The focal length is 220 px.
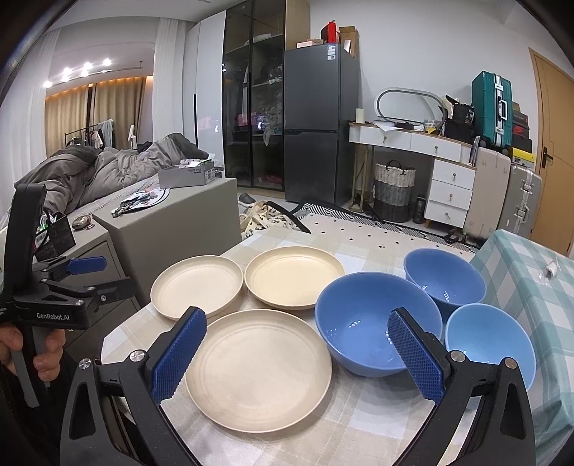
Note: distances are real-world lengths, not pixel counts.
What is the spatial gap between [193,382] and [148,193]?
22.88 inches

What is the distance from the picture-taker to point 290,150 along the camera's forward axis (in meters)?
1.78

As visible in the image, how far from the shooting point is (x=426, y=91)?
52.22 inches

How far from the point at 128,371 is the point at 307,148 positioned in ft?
6.12

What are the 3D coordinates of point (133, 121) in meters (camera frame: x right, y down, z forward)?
(-3.238, -2.508, 2.905)

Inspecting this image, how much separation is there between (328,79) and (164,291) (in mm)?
1739

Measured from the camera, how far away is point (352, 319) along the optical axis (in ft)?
1.03

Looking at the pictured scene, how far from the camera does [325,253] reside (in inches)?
19.42

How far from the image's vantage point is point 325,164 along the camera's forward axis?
66.31 inches

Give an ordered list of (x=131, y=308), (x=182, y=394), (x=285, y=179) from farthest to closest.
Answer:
(x=285, y=179) → (x=131, y=308) → (x=182, y=394)

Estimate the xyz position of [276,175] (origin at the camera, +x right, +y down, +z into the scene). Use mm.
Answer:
(-207, -705, 2064)

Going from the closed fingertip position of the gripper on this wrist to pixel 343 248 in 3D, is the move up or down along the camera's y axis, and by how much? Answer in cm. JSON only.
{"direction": "up", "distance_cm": 3.4}

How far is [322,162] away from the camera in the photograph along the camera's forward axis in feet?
5.55

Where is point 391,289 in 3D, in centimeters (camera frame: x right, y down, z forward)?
(14.5, 6.3, 31.3)

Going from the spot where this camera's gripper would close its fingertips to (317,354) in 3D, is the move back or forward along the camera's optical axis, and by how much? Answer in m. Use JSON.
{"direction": "forward", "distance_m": 0.151}

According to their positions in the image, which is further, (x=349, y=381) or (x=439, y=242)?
(x=439, y=242)

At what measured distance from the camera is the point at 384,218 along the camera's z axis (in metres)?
1.68

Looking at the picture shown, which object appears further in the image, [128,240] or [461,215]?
[461,215]

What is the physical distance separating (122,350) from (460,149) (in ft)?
6.27

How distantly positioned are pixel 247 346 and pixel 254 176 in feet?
6.97

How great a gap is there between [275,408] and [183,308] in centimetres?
25.3

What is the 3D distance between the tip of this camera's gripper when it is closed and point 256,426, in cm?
18.5

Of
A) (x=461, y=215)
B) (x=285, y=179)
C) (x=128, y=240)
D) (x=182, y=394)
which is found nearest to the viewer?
(x=182, y=394)

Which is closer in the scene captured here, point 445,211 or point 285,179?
point 445,211

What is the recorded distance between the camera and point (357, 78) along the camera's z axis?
151.9 centimetres

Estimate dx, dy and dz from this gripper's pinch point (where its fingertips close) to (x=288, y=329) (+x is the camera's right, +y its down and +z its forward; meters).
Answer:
(-0.015, 0.090, 0.195)

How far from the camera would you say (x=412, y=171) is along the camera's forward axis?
1447 millimetres
